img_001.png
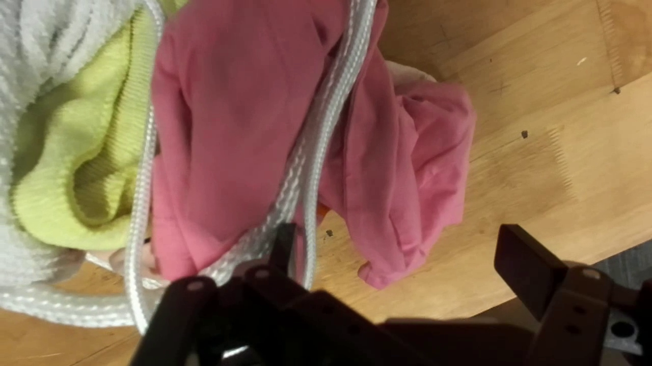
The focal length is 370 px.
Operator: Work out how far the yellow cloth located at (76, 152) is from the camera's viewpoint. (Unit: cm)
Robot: Depth: 13.4 cm.
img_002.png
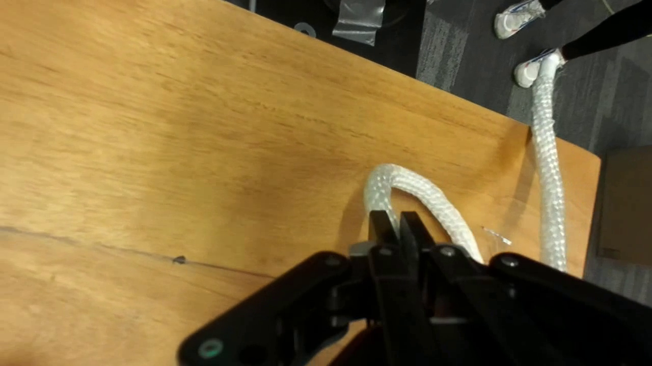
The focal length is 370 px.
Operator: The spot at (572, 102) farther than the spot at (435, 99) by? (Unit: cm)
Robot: By about 125.5 cm.
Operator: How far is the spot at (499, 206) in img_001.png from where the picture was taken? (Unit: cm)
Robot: The spot at (499, 206) in img_001.png sits about 29.7 cm away.
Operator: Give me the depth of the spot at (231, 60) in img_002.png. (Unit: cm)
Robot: About 20.7 cm.
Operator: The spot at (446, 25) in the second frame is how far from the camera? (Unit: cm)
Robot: Estimated at 130.8 cm.
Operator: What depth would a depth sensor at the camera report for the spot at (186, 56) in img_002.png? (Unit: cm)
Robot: Close to 20.0 cm.
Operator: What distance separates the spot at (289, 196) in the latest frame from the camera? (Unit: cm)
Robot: About 21.8 cm from the camera.
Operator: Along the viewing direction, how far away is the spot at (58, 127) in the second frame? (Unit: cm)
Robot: The spot at (58, 127) in the second frame sits about 18.3 cm away.
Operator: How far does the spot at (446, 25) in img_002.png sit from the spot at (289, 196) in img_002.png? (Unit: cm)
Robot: Approximately 130.7 cm.
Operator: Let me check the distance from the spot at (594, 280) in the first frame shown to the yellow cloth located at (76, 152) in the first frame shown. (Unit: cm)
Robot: Roughly 17.5 cm.
